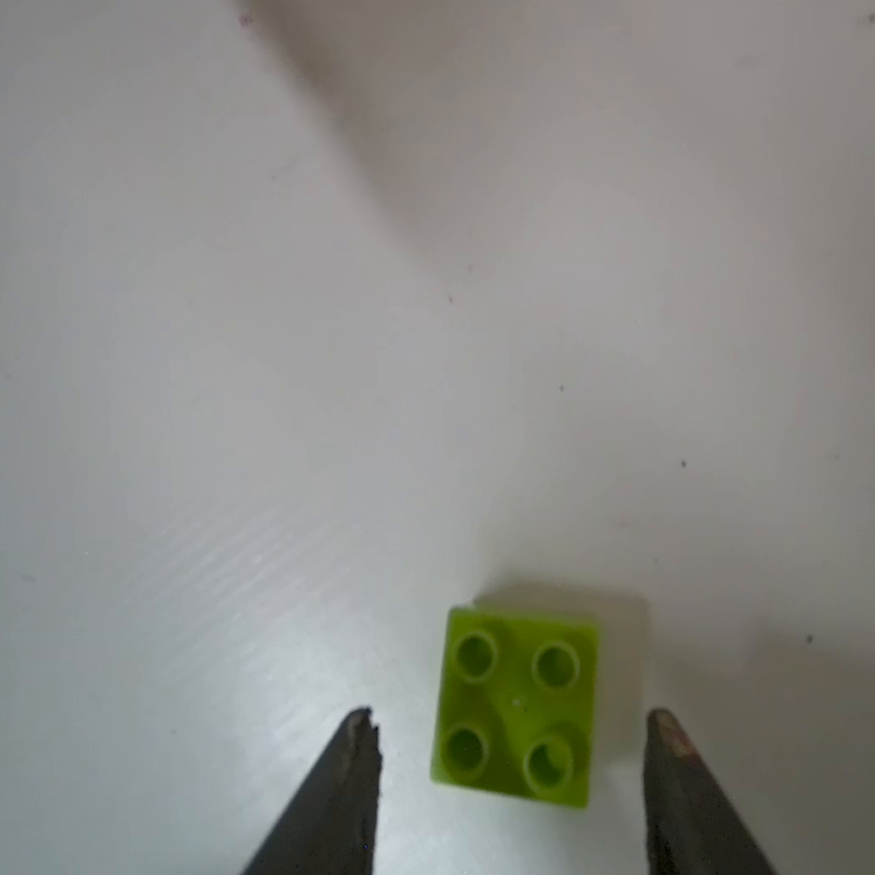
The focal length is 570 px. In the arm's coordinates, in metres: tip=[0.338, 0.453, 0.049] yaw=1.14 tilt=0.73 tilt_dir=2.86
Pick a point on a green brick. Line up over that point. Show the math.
Green brick: pixel (522, 659)
Where the gripper would land: (525, 725)
Gap right in the image ≈ -0.001 m
Gap up in the image ≈ 0.012 m
Image right, in the arm's axes = (cos(yaw), sin(yaw)) = (cos(1.14), sin(1.14)) = (0.418, 0.909)
Image up, in the arm's axes = (-sin(yaw), cos(yaw)) = (-0.909, 0.418)
Move = gap right × image right + gap up × image up = -0.001 × (0.418, 0.909) + 0.012 × (-0.909, 0.418) = (-0.011, 0.004) m
Goal = tip + move = (0.338, 0.453) + (-0.011, 0.004) = (0.327, 0.457) m
Length of the move = √((-0.011)² + 0.004²) = 0.012 m
Lined up already (within 0.02 m)? 0.012 < 0.02, so yes
